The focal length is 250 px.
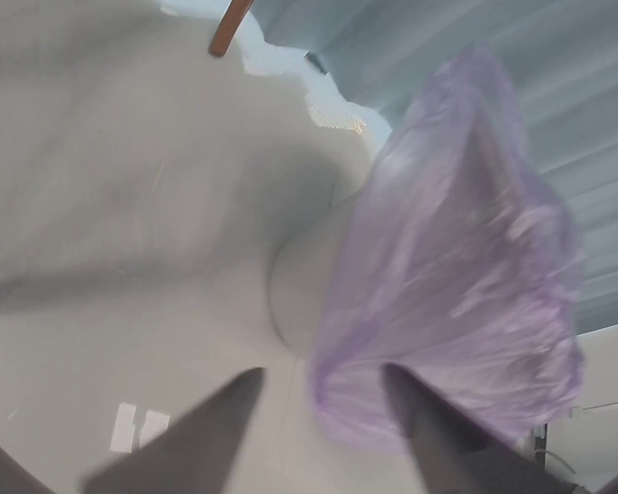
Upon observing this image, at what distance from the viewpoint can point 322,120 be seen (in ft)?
1.436

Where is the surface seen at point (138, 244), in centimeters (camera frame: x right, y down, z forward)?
(-15.5, -0.2, 20.2)

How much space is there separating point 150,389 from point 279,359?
0.130 meters

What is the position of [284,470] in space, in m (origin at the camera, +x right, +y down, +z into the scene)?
(-0.027, 0.234, 0.208)

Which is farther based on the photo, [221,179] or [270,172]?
[270,172]

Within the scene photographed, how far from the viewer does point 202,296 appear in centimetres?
22.7

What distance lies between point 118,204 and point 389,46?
1.503 ft

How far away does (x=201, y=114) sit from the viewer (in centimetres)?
28.1

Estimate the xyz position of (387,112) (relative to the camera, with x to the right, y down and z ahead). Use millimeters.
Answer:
(183, -316, 526)

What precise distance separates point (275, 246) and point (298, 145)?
0.588 feet

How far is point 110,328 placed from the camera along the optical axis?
0.168m

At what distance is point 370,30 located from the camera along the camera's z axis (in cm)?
35.1

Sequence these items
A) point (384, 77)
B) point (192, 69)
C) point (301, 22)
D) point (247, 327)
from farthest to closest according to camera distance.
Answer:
point (384, 77), point (301, 22), point (192, 69), point (247, 327)

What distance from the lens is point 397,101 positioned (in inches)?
19.41

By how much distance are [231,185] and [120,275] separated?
0.506ft

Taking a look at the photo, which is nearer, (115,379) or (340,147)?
(115,379)

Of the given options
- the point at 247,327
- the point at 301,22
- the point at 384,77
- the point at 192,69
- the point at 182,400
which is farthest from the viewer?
the point at 384,77

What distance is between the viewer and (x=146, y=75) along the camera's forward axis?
0.792 ft

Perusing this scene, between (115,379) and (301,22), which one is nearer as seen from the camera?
(115,379)

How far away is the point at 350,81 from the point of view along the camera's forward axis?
1.353ft

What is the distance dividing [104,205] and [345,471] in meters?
0.397

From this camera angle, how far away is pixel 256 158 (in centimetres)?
31.8

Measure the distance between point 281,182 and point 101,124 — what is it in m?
0.229
